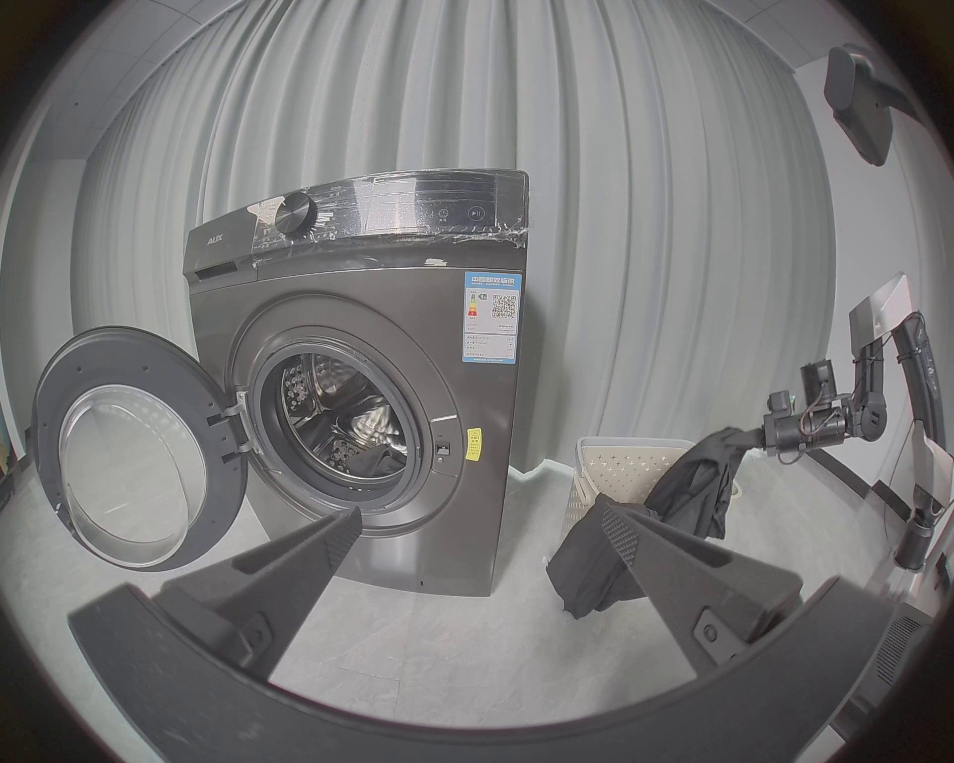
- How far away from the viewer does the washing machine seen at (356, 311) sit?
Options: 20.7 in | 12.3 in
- 12.3 in
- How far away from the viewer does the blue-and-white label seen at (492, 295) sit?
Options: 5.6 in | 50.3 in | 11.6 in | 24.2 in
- 11.6 in
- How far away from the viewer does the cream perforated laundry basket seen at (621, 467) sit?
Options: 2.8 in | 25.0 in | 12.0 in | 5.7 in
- 25.0 in
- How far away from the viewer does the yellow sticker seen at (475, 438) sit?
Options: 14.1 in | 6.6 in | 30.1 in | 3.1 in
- 14.1 in
